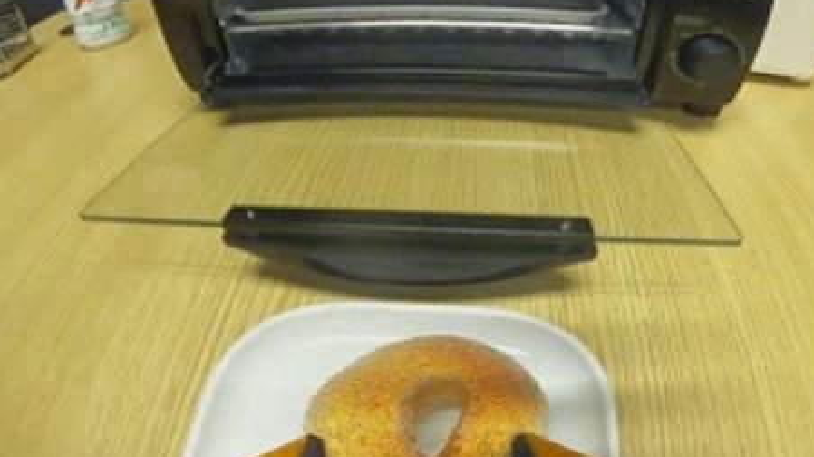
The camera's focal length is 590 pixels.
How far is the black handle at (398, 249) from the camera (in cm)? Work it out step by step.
True size ≈ 14.8 cm
Opposite edges: (224, 243), (596, 256)
Size in the image = sqrt((596 - 224)^2 + (256 - 243)^2) = 372 px
Depth = focal length * true size / size in the image = 590 * 14.8 / 372 = 23.5 cm
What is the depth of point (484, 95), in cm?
34.8
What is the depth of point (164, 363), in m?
0.215
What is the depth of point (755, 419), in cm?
18.2
